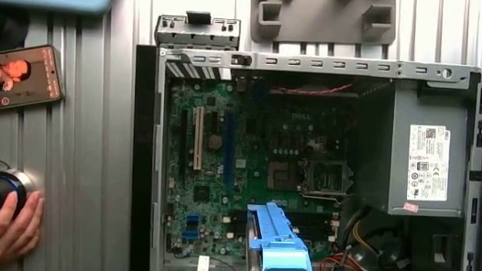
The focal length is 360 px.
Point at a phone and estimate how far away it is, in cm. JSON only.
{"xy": [18, 77], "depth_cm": 49.4}
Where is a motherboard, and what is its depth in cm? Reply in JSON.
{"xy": [248, 144], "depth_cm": 50.4}
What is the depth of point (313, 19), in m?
0.510
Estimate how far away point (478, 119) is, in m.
0.361
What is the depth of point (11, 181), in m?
0.490
